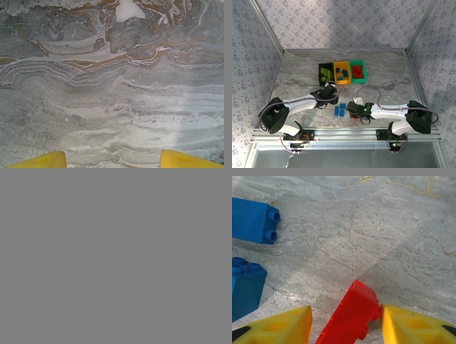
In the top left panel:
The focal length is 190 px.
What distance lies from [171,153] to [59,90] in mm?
80

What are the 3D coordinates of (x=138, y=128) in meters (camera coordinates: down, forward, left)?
(0.031, 0.129, -0.019)

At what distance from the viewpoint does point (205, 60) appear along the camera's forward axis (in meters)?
0.142

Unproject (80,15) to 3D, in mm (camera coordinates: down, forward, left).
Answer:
(-48, 132, 23)

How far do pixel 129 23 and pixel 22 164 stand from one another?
111mm

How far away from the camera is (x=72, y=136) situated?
12.2cm

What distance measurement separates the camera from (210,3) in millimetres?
148

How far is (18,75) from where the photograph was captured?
12.1 centimetres

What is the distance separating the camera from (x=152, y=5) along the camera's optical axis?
141mm

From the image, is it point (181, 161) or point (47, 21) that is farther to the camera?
point (47, 21)

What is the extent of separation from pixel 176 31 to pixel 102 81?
0.068 m

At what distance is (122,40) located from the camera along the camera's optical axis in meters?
0.134

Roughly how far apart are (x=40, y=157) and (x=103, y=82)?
0.064 m

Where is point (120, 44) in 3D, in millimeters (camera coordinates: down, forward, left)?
(-28, 134, -6)

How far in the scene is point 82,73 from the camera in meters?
0.128

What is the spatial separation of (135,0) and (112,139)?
0.103 meters

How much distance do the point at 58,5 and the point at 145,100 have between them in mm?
91

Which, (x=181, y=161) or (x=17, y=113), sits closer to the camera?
(x=181, y=161)

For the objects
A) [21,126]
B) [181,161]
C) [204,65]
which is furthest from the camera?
[204,65]

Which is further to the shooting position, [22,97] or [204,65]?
[204,65]

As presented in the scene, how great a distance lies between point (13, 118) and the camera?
118mm

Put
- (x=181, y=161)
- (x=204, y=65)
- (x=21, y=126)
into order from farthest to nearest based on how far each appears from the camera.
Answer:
(x=204, y=65) → (x=21, y=126) → (x=181, y=161)

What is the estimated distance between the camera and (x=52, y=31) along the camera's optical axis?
12.8cm
